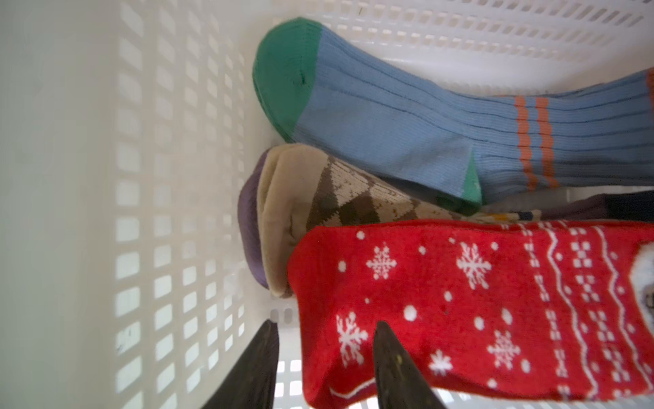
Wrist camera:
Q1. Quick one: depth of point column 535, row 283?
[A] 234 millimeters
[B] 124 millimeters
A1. B

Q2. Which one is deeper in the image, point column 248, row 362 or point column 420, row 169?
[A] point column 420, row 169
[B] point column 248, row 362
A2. A

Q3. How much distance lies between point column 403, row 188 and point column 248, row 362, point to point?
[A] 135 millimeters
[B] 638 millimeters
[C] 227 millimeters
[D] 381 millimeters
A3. A

